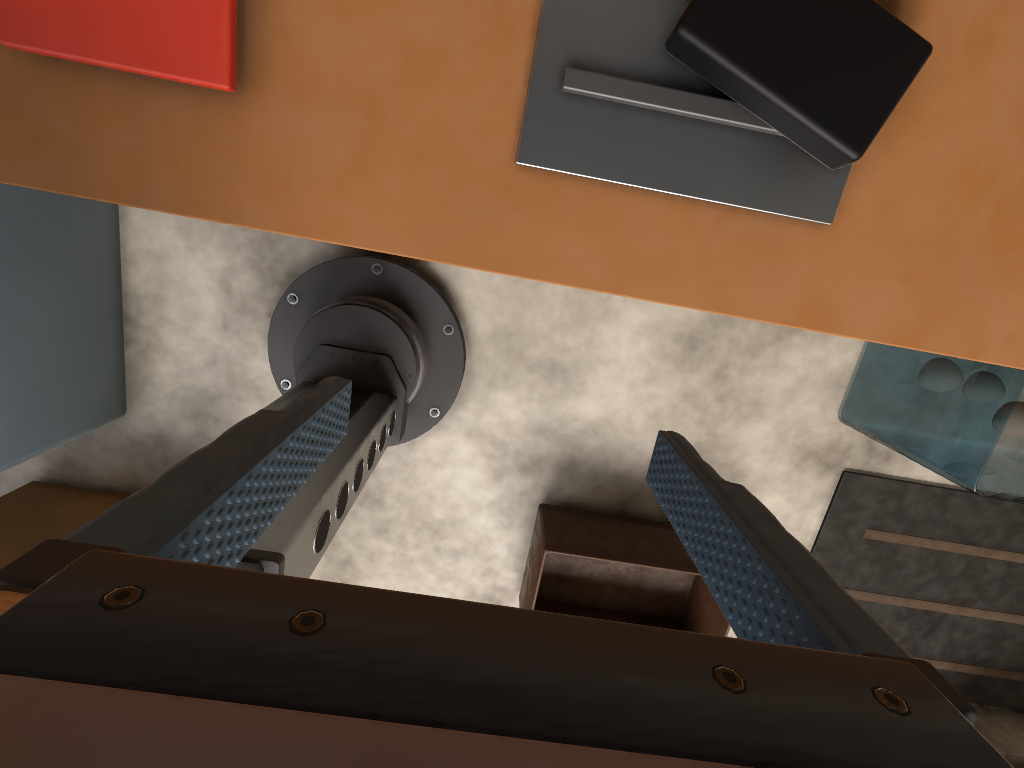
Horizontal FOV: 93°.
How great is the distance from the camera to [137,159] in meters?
0.38

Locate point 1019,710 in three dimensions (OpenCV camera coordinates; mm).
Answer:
(1640, 1055, 1582)

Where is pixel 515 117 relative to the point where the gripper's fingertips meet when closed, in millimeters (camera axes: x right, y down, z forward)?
(6, -225, 169)

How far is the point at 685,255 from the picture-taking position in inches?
15.96

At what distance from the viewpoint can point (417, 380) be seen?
3.734 ft

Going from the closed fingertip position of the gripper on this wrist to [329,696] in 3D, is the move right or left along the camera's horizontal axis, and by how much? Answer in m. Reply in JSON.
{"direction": "left", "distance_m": 0.017}

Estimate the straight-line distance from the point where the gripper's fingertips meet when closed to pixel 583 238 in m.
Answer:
0.25

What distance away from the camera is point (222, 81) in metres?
0.35

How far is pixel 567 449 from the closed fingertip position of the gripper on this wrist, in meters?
1.13

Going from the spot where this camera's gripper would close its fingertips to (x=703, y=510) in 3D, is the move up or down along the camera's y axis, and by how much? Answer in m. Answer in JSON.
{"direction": "down", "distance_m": 0.020}

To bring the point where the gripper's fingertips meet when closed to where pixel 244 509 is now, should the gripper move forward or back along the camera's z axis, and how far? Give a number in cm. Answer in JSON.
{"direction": "back", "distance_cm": 8.8}

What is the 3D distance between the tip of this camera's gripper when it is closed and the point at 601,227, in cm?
25.3

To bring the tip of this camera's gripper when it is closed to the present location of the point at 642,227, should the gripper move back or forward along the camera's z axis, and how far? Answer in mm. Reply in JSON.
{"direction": "forward", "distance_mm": 192}

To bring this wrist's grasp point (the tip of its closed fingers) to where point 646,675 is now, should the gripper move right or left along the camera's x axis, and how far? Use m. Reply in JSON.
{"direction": "right", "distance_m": 0.022}

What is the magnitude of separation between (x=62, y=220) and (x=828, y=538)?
6.597 feet

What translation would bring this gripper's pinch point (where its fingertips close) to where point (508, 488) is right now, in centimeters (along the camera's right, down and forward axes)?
(-0.6, 26.8, 114.3)

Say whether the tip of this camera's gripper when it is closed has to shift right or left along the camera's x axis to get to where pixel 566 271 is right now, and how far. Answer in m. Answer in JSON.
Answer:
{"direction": "right", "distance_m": 0.049}

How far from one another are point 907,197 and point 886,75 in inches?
4.19

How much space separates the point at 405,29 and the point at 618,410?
1.05 meters

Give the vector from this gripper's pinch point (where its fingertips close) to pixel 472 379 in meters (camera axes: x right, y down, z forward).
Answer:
(-0.098, -0.032, 1.056)
